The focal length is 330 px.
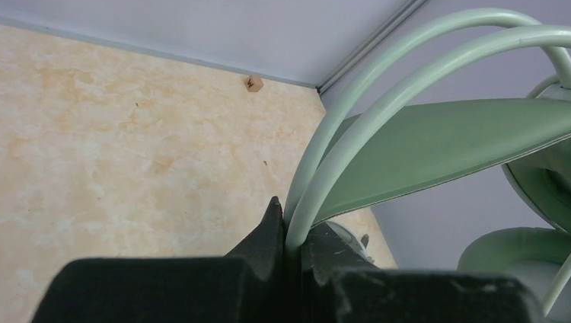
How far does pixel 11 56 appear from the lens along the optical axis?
0.503 m

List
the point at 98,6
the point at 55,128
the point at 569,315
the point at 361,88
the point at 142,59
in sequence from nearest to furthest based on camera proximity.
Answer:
1. the point at 361,88
2. the point at 569,315
3. the point at 55,128
4. the point at 98,6
5. the point at 142,59

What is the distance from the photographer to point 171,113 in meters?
0.638

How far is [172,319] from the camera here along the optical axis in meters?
0.037

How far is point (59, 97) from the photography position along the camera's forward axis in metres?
0.517

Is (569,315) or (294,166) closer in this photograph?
(569,315)

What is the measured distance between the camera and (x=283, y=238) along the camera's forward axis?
105 millimetres

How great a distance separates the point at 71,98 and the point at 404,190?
579 millimetres

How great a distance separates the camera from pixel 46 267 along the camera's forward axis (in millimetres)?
405

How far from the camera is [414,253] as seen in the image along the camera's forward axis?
0.870 m

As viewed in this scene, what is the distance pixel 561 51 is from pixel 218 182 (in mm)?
562

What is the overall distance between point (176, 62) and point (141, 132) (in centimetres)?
21.1

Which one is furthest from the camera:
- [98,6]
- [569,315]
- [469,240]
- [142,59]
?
[469,240]

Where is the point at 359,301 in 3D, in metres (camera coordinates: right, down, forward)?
(0.009, 0.016, 0.037)

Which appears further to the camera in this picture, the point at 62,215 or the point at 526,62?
the point at 526,62

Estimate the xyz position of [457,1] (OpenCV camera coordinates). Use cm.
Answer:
(41.8, -38.6, 77.4)

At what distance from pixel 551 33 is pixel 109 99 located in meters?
0.612

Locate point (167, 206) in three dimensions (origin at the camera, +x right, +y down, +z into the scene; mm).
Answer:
(-191, 72, 540)

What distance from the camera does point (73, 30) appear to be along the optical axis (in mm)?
595

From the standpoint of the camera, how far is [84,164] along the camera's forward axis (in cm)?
49.1

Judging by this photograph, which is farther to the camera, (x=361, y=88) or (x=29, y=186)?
(x=29, y=186)

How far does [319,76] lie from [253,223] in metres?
0.573

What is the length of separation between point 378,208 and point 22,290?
79.9 centimetres
